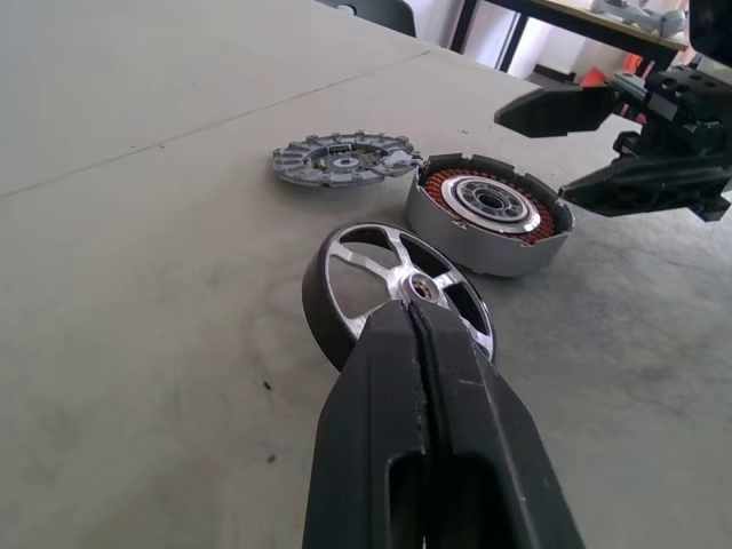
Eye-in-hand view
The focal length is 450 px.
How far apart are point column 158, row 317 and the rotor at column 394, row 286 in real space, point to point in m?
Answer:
The straight-line distance between point column 158, row 317 and the rotor at column 394, row 286 is 0.092 meters.
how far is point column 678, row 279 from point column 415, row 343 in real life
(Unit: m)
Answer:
The straight-line distance between point column 415, row 343 and point column 678, row 279 is 0.284 meters.
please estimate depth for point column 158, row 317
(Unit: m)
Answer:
Measured from the camera, point column 158, row 317 is 0.177 meters away.
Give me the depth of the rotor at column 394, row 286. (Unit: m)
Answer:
The estimated depth of the rotor at column 394, row 286 from the camera is 0.167 meters.
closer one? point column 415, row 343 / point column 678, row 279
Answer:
In this photo, of point column 415, row 343 and point column 678, row 279, the one closer to the camera is point column 415, row 343.
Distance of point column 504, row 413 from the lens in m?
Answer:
The camera sees point column 504, row 413 at a depth of 0.062 meters.
